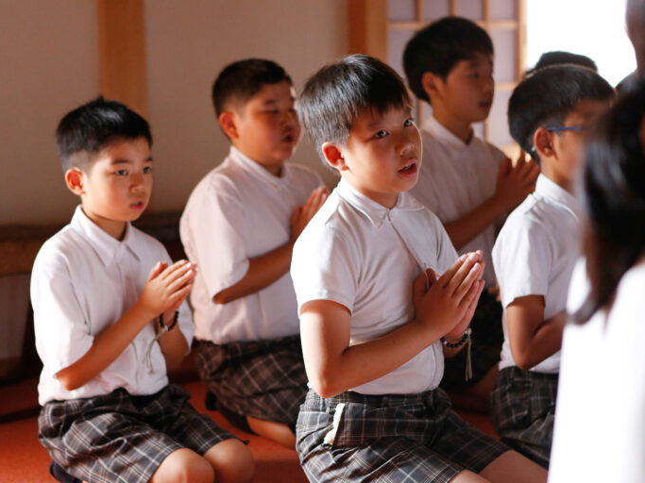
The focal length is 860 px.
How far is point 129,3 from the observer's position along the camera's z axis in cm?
340

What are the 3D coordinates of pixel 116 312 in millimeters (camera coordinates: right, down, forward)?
(-498, 172, 2073)

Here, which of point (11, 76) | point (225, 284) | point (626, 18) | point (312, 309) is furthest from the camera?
point (11, 76)

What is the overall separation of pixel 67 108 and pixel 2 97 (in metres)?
0.25

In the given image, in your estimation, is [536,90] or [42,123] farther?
[42,123]

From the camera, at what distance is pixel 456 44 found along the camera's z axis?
2846 mm

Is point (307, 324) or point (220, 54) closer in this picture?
point (307, 324)

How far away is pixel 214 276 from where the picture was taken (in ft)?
8.08

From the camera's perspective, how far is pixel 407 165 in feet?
5.11

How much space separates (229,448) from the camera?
2.02m

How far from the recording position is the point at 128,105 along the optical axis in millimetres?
3427

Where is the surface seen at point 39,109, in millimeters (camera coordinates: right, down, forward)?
(-1082, -503, 3273)

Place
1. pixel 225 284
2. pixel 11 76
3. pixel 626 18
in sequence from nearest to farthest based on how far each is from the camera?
pixel 626 18 → pixel 225 284 → pixel 11 76

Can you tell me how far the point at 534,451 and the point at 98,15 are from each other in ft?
7.98

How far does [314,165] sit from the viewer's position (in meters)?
4.02

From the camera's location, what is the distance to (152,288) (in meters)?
1.94

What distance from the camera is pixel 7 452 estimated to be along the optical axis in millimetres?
2507

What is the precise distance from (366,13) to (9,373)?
2217 millimetres

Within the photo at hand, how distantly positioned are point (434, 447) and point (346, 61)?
74 centimetres

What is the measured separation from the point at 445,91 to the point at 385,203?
52.3 inches

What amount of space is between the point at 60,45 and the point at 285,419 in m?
1.78

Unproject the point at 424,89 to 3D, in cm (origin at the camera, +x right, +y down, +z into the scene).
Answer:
(35, -52, 296)

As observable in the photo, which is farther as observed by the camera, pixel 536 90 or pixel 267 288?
pixel 267 288
